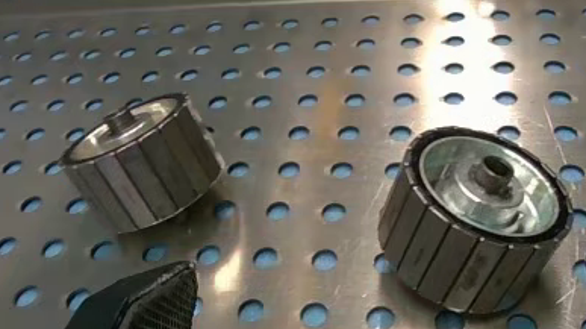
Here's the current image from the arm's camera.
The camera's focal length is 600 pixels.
(1) I'm curious how wide the metal rollers is. Report lengths in inches. Answer in JSON.
Solution: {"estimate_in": 1.4}
(2) I want to know how far the metal rollers is from the camera. Report lengths in inches. Answer in JSON.
Solution: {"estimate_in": 4.7}
